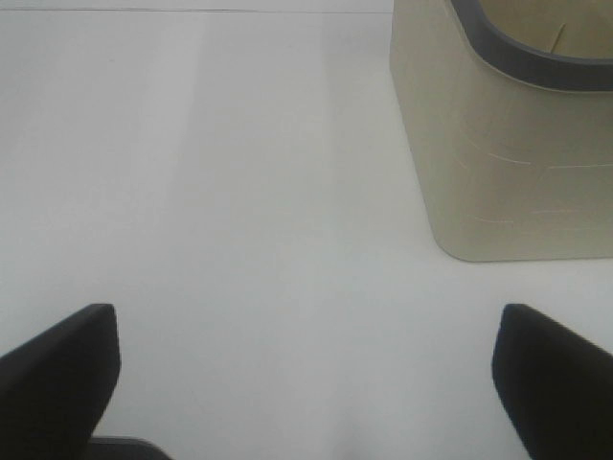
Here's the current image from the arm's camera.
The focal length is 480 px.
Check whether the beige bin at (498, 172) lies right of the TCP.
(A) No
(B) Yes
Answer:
(B)
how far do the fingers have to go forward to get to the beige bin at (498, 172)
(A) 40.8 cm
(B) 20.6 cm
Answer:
(B)
